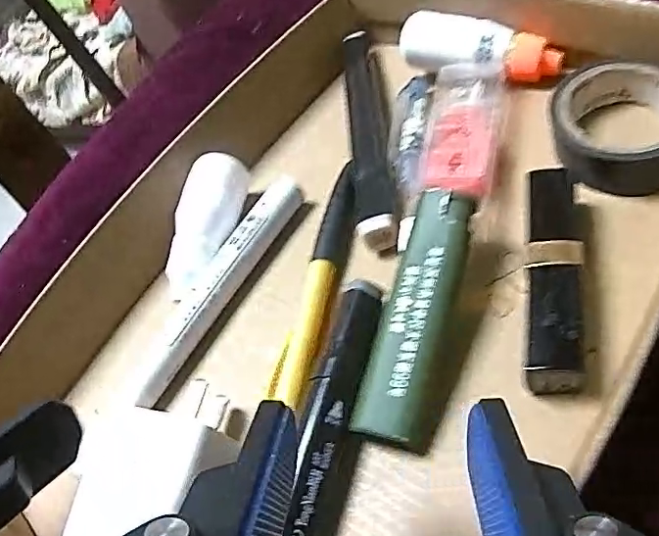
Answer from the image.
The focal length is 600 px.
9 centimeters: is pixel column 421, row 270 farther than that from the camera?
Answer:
Yes
